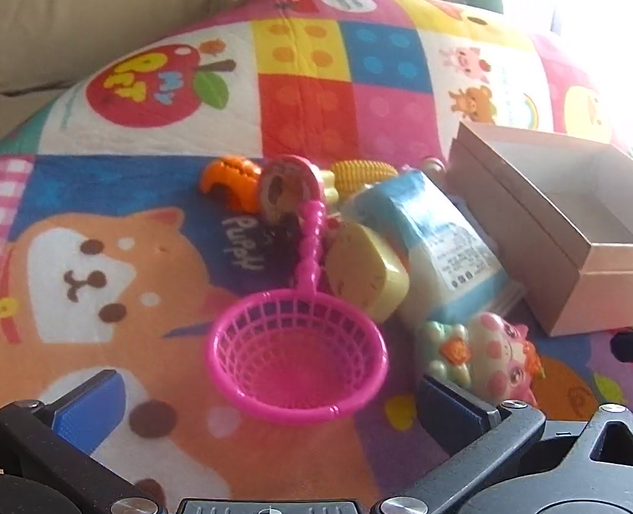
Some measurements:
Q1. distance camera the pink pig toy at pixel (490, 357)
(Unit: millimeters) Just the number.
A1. 200

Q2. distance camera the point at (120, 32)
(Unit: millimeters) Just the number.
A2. 903

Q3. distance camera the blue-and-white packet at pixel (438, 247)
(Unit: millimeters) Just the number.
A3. 250

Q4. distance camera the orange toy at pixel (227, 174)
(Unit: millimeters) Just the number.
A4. 337

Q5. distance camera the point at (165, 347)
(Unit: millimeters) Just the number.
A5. 231

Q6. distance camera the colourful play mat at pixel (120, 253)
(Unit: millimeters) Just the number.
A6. 287

